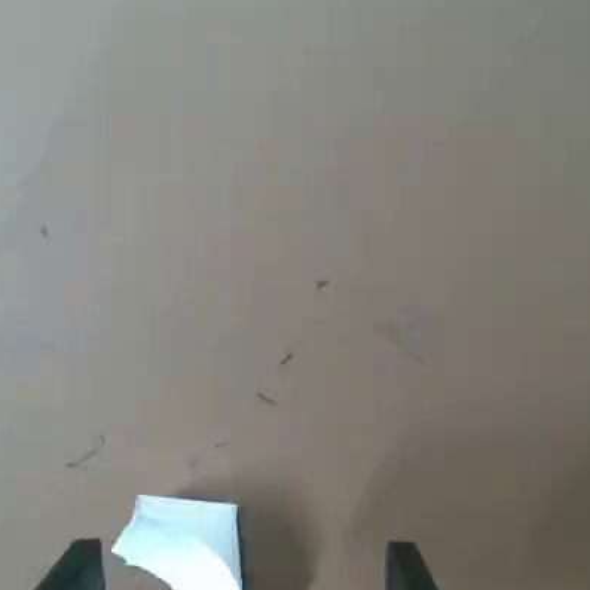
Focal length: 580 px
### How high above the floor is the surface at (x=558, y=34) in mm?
Its height is 0 mm.

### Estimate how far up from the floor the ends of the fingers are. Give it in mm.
The tips are 98 mm up.

